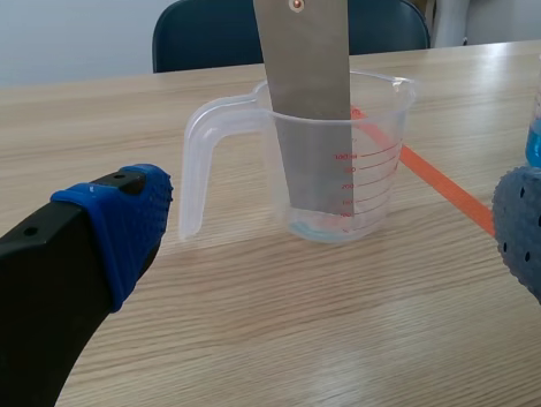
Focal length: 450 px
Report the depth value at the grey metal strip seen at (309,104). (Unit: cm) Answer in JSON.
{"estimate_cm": 22.4}

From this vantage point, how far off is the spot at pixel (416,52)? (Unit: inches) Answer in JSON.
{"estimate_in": 26.7}

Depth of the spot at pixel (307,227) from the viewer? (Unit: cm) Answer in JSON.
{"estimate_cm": 27.0}

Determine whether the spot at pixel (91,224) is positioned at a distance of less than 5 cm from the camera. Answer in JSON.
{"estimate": false}

